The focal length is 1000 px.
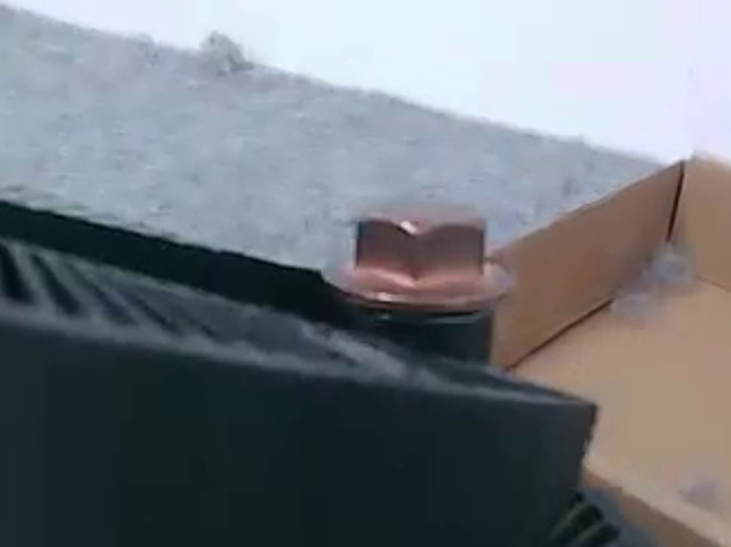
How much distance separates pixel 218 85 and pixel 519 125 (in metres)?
0.162

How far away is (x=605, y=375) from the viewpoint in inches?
11.21

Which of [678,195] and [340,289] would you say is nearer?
[340,289]

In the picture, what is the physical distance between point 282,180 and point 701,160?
0.181 m

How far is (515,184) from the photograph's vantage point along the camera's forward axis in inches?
17.01

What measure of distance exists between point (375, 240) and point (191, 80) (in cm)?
44.7

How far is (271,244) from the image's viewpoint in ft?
1.228

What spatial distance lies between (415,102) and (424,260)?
0.418 m

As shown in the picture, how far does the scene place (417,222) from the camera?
0.359 ft

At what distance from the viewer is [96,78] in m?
0.537

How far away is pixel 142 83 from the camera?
53.2 cm

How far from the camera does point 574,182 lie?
17.06 inches

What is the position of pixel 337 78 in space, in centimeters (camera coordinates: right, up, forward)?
(-1.5, 10.5, 53.8)

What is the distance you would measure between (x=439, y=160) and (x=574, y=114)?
74mm

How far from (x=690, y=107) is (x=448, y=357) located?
14.51 inches

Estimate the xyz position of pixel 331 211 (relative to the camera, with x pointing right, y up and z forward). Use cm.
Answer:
(-1.4, 2.5, 40.2)

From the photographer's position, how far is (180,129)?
479mm

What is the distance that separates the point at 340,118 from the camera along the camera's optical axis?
1.630ft

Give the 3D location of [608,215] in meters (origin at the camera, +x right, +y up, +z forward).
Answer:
(0.077, 0.018, 0.311)
